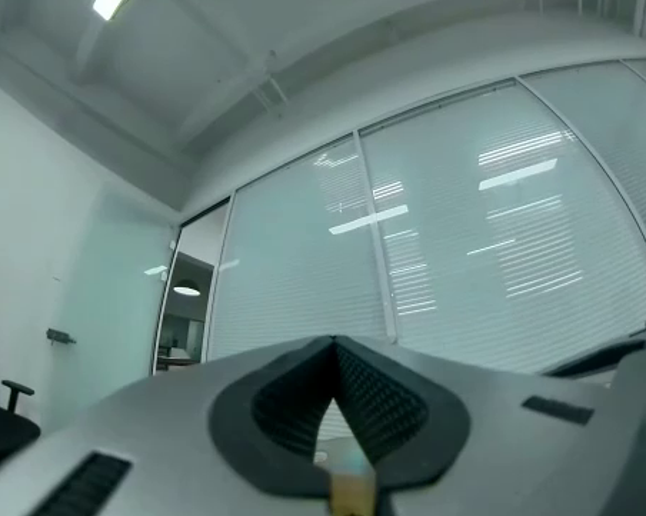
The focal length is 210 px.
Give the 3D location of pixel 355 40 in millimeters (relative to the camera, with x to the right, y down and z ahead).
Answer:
(260, -1796, 1254)

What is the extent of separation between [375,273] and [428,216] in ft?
1.007

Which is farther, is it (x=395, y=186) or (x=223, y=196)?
(x=223, y=196)

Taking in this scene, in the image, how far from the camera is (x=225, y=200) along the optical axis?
1.579m

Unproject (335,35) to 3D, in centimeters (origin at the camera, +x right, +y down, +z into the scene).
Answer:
(8.6, -176.3, 118.3)

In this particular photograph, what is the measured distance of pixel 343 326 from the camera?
2.637ft

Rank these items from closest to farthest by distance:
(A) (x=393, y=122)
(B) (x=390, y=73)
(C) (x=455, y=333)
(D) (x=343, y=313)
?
1. (C) (x=455, y=333)
2. (D) (x=343, y=313)
3. (A) (x=393, y=122)
4. (B) (x=390, y=73)

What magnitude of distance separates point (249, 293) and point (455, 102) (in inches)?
59.87

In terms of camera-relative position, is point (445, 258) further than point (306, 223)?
No

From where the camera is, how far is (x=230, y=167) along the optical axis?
1657mm

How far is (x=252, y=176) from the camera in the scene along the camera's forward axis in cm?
142.4

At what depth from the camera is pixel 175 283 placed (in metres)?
2.803

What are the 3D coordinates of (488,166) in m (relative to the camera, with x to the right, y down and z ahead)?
(0.685, -0.364, 0.703)

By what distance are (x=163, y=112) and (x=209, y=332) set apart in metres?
2.169

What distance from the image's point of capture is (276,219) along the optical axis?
118.2cm

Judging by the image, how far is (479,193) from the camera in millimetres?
696

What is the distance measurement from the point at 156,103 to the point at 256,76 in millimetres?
1103

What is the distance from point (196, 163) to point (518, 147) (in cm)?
278.0

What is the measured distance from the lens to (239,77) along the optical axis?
1419 mm

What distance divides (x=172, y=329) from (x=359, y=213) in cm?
336.7

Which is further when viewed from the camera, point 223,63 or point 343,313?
point 223,63

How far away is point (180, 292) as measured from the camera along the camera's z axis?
116.00 inches

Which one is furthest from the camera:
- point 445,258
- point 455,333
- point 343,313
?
point 343,313
